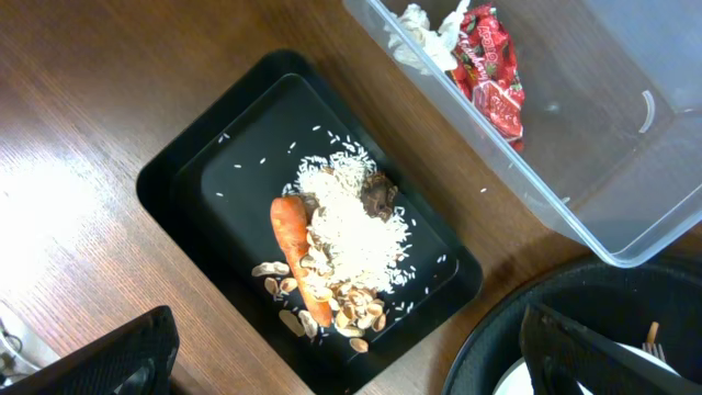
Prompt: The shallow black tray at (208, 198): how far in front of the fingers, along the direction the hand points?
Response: 23.2 cm

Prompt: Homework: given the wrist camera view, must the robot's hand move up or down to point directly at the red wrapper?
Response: up

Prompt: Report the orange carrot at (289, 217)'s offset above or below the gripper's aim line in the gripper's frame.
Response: down 7.8 cm

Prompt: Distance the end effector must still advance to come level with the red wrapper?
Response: 26.1 cm

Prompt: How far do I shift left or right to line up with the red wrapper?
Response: right 12.0 cm

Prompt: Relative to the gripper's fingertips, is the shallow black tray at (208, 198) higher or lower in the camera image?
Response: higher

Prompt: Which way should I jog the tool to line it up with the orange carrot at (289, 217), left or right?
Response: left

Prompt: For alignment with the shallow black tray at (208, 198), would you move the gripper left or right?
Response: left

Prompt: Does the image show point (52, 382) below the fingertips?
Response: yes

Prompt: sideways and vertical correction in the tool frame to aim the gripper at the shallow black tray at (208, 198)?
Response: left 13.5 cm; down 7.5 cm

